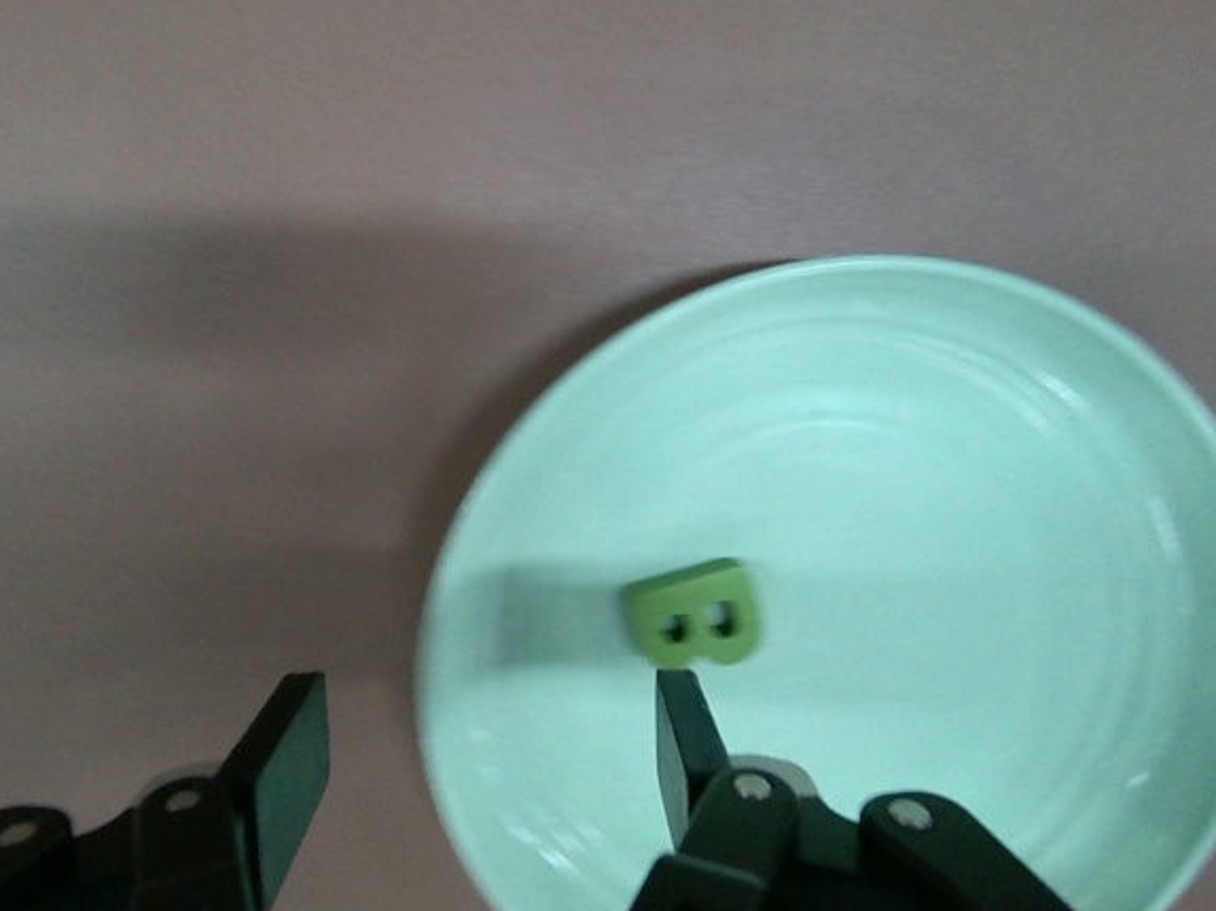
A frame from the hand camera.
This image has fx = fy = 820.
- camera to the flat green B-shaped letter at (700, 615) distance pls
Use centimeters. Round it. Answer in JSON.
- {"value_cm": 20}
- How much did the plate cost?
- Can't tell from the photo.
- Do you know how wide the flat green B-shaped letter at (700, 615) is in centimeters? Round it. Answer in JSON.
- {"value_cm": 3}
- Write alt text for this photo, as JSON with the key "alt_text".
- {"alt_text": "A green letter B on a pale mint-green plate, with black gripper fingers at the bottom edge of the view."}
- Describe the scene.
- A round, glossy mint-green plate sits on a plain brownish-grey surface, partly cut off by the edges of the photo. A small green letter B with two holes lies on the plate. Two black gripper fingers reach in from the bottom, and soft shadows fall to the left.
